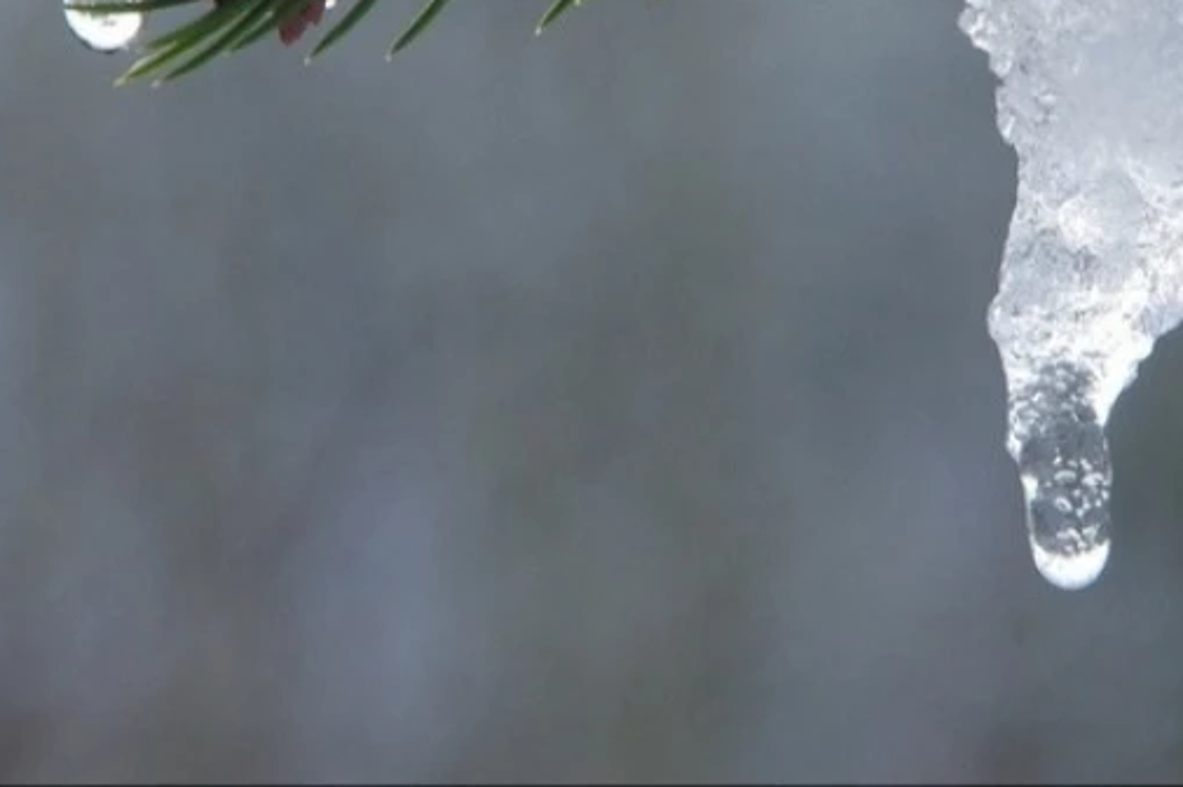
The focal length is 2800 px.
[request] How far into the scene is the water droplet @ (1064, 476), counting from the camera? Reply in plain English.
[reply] The depth is 7 inches.
